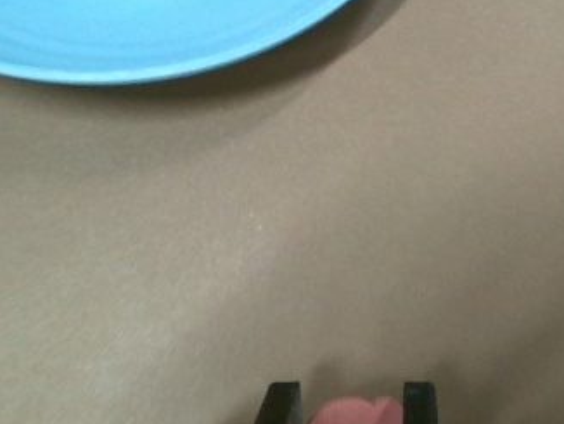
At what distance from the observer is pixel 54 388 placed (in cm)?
19.3

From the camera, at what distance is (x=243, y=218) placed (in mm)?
200

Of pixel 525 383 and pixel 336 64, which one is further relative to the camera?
pixel 336 64

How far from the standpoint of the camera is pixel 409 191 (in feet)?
0.657

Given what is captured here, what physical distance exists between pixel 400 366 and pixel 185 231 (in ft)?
0.238

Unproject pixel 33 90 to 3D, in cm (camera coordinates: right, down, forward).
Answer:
(-7.3, -3.6, 21.0)

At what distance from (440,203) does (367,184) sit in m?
0.023

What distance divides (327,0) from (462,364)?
0.110m

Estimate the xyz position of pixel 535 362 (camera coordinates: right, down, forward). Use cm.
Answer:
(7.4, 4.4, 18.9)

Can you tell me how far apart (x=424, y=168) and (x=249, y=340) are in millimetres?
72

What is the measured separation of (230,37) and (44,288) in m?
0.088

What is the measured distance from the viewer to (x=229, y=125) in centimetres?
20.6

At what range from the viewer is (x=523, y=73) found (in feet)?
0.679

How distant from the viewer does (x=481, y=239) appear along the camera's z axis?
0.197m

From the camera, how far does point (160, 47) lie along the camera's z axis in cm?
20.3

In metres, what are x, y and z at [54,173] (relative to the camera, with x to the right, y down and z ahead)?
(-0.064, -0.011, 0.205)

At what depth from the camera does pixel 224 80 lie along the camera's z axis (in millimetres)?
209

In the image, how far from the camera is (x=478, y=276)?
19.5 centimetres

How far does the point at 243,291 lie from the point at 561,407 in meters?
0.097
